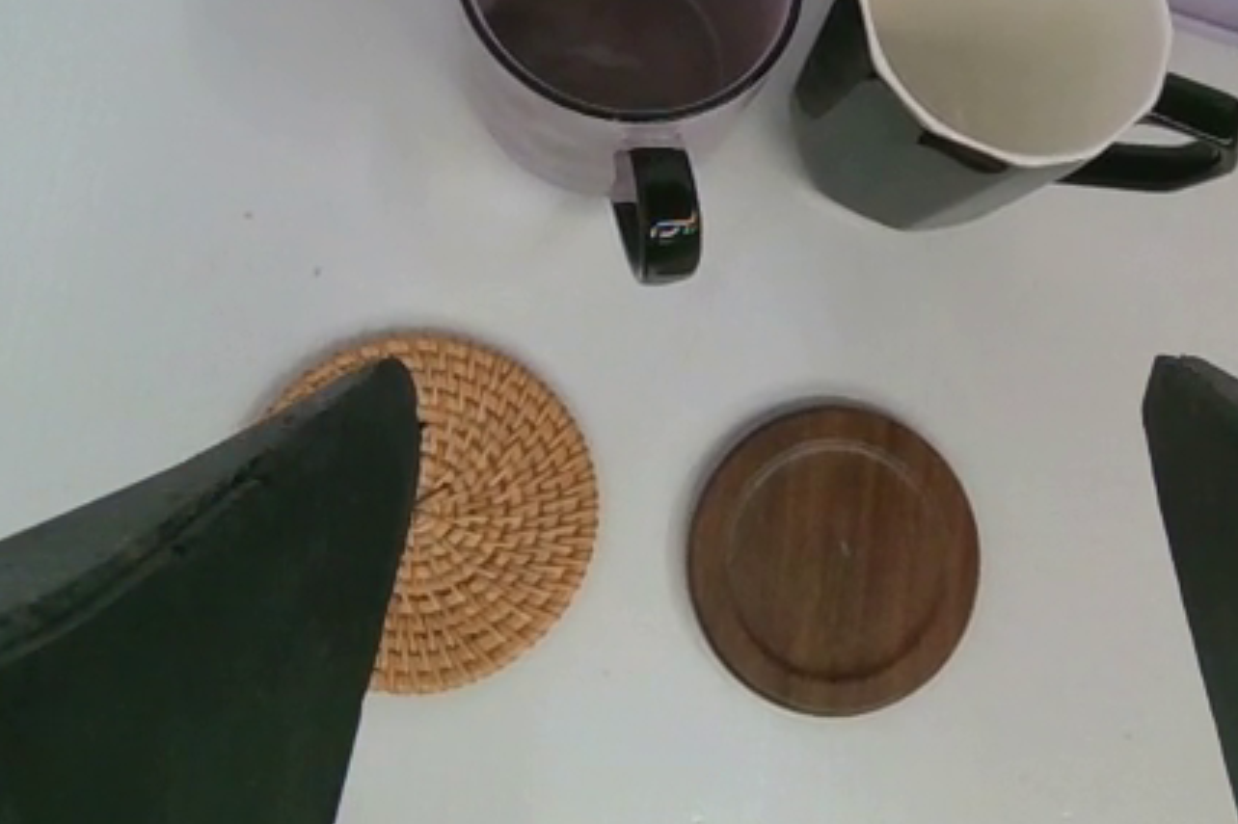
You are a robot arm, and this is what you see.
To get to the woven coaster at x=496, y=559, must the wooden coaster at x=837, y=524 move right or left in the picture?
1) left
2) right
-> 1)
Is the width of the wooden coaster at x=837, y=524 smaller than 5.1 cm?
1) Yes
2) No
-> 2)
